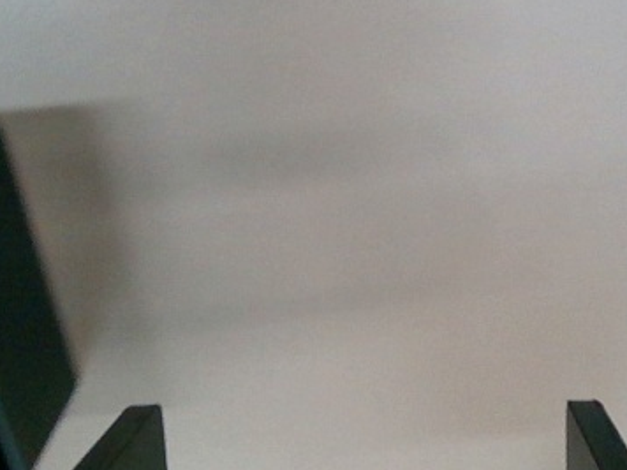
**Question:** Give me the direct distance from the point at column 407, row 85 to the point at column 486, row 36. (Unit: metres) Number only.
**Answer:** 0.059

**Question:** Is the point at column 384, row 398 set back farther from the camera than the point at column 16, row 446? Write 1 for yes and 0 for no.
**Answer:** 1

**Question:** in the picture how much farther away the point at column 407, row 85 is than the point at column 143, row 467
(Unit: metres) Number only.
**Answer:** 0.281

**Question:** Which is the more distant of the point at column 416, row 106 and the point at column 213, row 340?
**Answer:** point at column 213, row 340

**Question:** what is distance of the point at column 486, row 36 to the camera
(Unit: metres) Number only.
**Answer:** 0.409

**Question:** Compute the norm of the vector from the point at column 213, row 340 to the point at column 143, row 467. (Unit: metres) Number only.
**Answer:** 0.395

